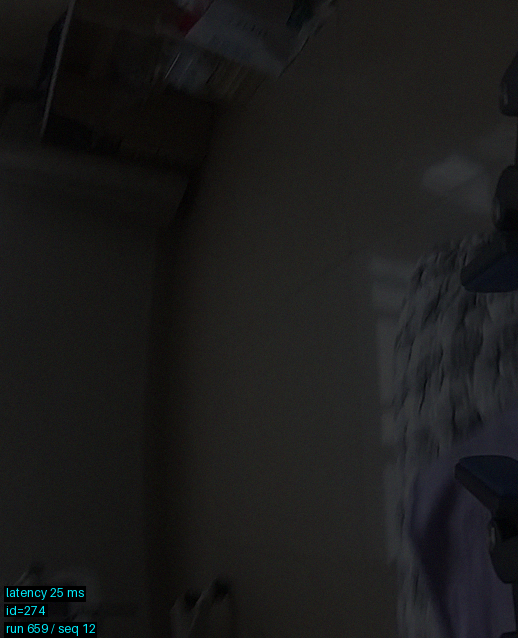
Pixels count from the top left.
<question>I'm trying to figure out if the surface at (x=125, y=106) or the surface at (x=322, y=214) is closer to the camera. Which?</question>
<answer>Of the surface at (x=125, y=106) and the surface at (x=322, y=214), the shallower in depth is the surface at (x=322, y=214).</answer>
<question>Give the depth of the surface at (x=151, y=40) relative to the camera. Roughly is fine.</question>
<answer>The z-distance from the camera to the surface at (x=151, y=40) is 1.7 metres.</answer>
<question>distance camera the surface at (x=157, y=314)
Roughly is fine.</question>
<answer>The surface at (x=157, y=314) sits 2.2 metres from the camera.</answer>
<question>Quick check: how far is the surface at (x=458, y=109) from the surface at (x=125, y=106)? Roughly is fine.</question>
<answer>As the crow flies, the surface at (x=458, y=109) to the surface at (x=125, y=106) is 1.5 metres.</answer>
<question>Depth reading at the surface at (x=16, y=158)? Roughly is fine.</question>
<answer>The scene depth at the surface at (x=16, y=158) is 1.8 metres.</answer>
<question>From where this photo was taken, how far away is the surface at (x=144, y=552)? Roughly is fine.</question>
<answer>As far as I can tell, the surface at (x=144, y=552) is 1.9 metres from the camera.</answer>
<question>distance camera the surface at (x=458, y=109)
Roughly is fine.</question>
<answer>As far as I can tell, the surface at (x=458, y=109) is 0.8 metres from the camera.</answer>
